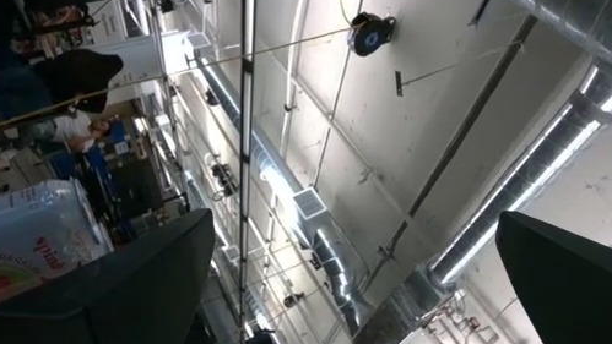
What's nearer the camera in this picture, the pink can @ (10, 239) or the point at (207, 110)?
[A] the point at (207, 110) [B] the pink can @ (10, 239)
Answer:
B
Relative to the camera, is the point at (474, 288) nearer than the point at (283, 233)?
[A] Yes [B] No
Answer:
A
Report the depth value at the point at (318, 331).
[A] 5.42 meters [B] 9.31 meters
Answer:
A
